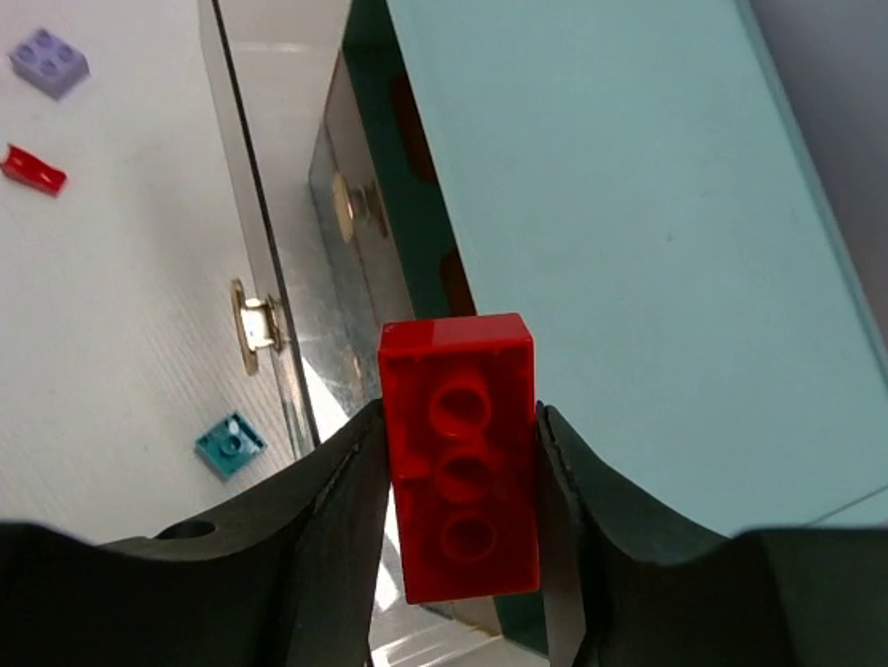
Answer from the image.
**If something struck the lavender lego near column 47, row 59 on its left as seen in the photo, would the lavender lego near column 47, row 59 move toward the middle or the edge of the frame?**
the middle

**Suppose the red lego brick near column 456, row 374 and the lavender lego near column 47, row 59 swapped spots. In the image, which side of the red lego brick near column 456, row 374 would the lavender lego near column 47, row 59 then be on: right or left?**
right

